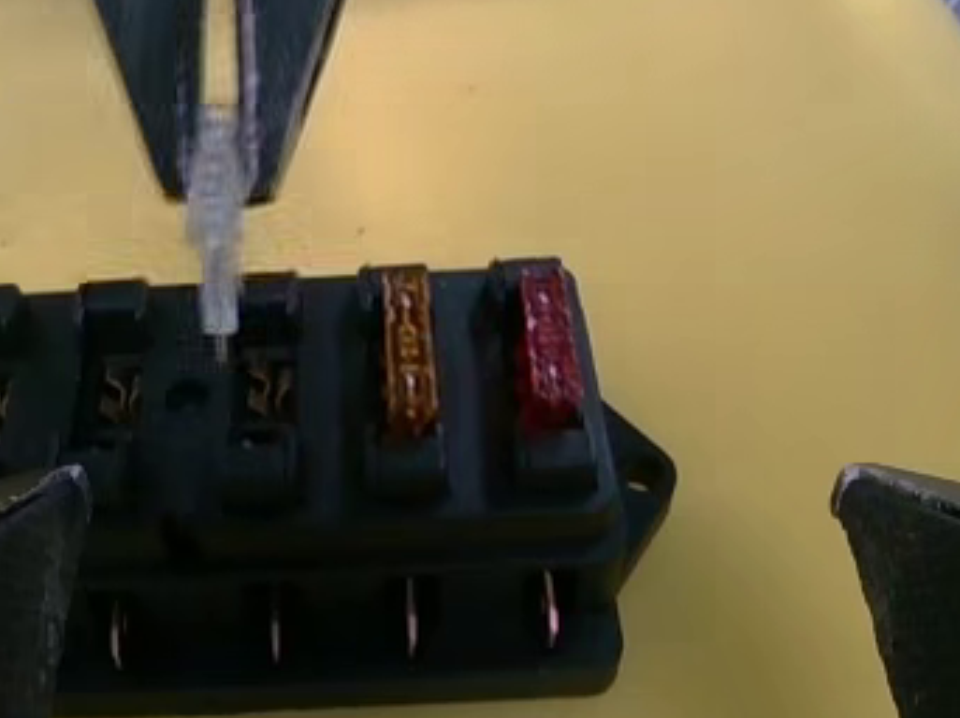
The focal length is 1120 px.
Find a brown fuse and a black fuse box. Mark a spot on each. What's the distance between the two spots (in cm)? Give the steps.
Brown fuse: at (408, 354), depth ≈ 11.6 cm
Black fuse box: at (385, 503), depth ≈ 11.1 cm
Difference across the image ≈ 1.5 cm
Depth difference = 11.6 − 11.1 = 0.5 cm
Distance = √(difference across the image² + depth difference²) = √(1.5² + 0.5²) = 1.6 cm
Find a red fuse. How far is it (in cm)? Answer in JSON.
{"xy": [545, 346], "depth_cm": 11.6}
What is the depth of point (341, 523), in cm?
11.0
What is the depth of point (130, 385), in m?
0.12
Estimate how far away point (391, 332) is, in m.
0.12
